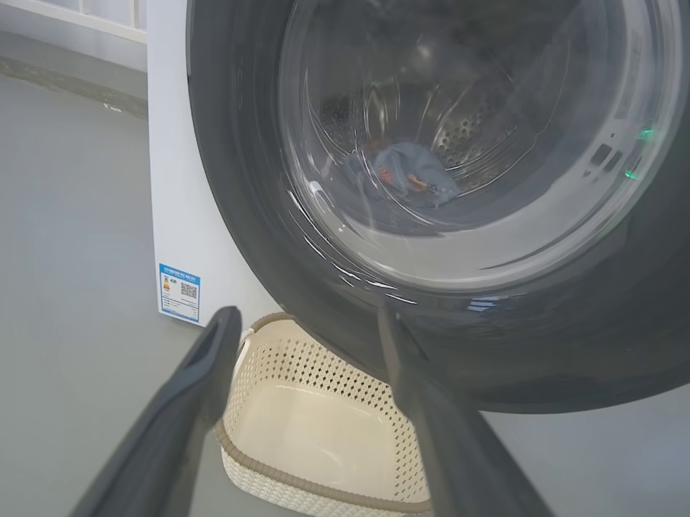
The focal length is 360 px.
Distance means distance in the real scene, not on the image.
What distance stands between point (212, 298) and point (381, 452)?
0.333 meters

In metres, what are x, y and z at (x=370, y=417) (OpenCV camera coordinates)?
(0.039, 0.242, 0.551)

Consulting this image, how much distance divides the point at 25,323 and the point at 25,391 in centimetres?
11.1

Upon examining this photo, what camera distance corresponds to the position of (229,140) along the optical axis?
36.8 centimetres

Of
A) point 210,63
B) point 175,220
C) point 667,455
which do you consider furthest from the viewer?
point 667,455

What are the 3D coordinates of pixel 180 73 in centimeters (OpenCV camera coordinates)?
(-16.9, -19.2, 35.0)

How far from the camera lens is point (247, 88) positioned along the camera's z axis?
0.347 m

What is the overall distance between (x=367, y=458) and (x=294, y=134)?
436 millimetres

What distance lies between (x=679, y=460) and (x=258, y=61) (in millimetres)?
1022

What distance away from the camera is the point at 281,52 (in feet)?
1.130

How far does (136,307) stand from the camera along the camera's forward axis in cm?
56.2

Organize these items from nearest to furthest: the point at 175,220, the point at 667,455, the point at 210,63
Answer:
the point at 210,63, the point at 175,220, the point at 667,455

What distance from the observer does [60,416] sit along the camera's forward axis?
0.407m

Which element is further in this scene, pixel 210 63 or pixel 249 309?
pixel 249 309

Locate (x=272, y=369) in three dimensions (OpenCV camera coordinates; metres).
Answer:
(-0.112, 0.173, 0.553)

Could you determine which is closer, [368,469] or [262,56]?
[262,56]

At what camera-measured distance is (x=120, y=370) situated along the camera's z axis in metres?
0.475

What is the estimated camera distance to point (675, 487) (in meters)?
0.652

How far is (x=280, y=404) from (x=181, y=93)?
43.6 cm

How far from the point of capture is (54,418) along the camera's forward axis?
0.403 metres

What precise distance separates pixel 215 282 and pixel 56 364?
0.235 meters

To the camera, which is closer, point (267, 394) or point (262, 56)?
point (262, 56)

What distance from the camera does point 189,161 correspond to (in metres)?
0.419
